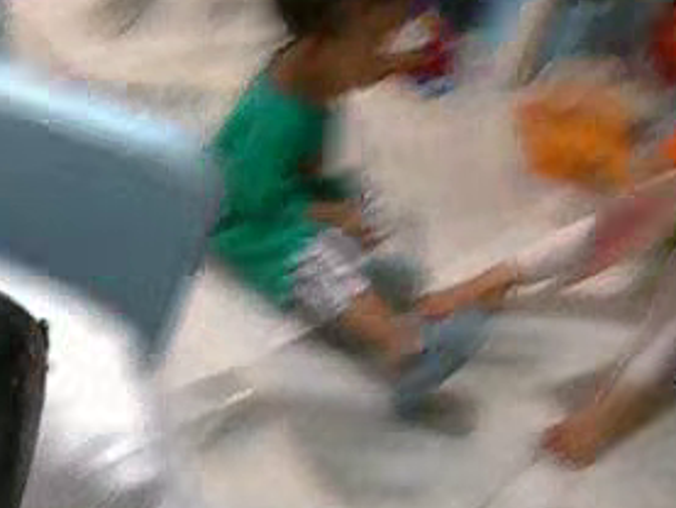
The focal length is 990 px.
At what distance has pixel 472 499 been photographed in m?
1.061

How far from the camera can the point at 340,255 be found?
3.837 ft

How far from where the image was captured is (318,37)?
3.493ft

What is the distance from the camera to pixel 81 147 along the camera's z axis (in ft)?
1.231

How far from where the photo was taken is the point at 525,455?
3.686 ft

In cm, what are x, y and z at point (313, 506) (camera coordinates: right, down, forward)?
(-2.6, 26.2, 100.4)

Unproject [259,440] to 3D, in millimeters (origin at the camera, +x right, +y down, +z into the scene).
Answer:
(-86, 203, 1050)

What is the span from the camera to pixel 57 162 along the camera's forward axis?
1.241ft

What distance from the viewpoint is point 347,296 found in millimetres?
1159

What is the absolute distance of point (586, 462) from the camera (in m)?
1.135

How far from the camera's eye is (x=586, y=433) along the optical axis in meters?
1.137

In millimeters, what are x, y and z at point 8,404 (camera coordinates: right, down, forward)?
(-29, 13, 84)
